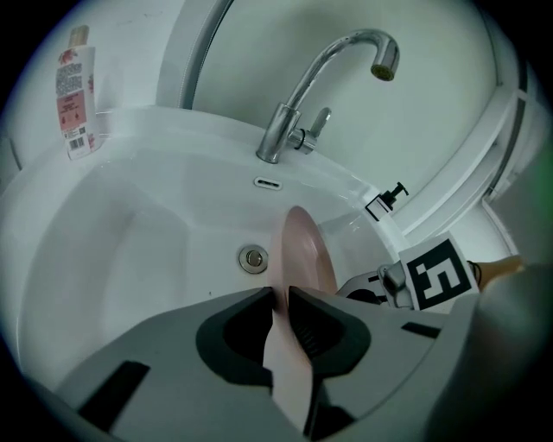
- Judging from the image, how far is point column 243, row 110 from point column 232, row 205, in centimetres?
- Close to 30.0 cm.
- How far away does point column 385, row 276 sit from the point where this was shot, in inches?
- Depth: 4.5 in.
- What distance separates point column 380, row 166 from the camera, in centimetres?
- Point column 380, row 166 sits about 47.1 cm away.
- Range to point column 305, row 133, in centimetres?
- The depth is 22.0 cm.
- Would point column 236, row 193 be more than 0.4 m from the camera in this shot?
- No
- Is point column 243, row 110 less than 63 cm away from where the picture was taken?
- Yes
